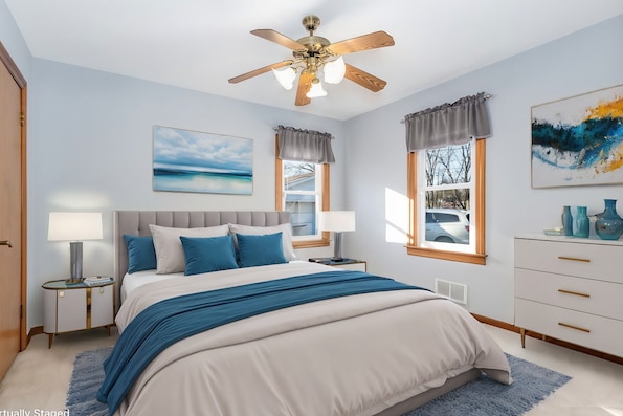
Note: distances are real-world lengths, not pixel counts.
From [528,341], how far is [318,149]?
3.30 meters

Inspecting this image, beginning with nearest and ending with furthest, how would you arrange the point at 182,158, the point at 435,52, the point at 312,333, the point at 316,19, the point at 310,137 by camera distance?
the point at 312,333, the point at 316,19, the point at 435,52, the point at 182,158, the point at 310,137

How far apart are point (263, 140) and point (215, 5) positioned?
2178mm

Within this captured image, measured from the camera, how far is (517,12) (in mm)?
2557

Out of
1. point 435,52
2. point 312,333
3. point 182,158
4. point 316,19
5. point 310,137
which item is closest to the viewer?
point 312,333

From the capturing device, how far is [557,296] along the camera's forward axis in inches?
105

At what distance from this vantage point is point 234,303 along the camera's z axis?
1.98 metres

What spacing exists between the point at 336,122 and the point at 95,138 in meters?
3.20

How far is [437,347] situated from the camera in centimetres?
200

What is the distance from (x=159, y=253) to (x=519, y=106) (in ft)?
11.9

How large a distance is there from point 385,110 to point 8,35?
3.86 m

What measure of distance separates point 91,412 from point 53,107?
2.79 m

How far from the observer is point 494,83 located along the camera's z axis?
3429mm

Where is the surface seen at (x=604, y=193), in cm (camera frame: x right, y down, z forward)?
(231, -12, 272)

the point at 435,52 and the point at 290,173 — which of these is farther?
the point at 290,173

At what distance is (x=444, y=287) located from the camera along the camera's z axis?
391 cm

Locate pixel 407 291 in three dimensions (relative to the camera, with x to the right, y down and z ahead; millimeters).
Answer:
(655, 570, 2326)

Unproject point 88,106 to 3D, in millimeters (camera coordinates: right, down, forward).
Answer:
(-2243, -1020, 3430)

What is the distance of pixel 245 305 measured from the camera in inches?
75.6

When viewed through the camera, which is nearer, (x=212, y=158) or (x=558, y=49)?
(x=558, y=49)

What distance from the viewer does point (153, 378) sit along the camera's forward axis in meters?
1.38

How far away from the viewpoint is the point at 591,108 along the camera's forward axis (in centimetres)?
278

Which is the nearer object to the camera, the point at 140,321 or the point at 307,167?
the point at 140,321
